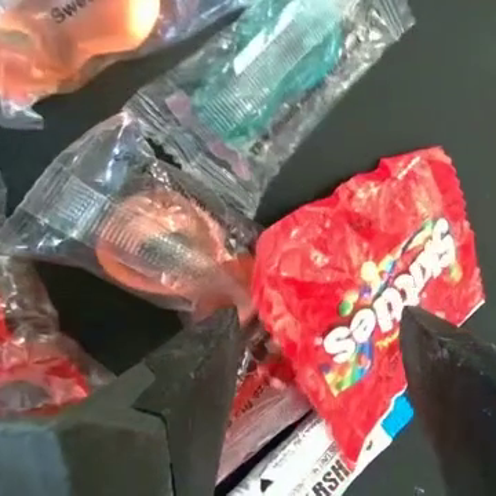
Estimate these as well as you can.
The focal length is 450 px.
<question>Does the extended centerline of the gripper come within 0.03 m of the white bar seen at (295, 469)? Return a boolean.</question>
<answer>False</answer>
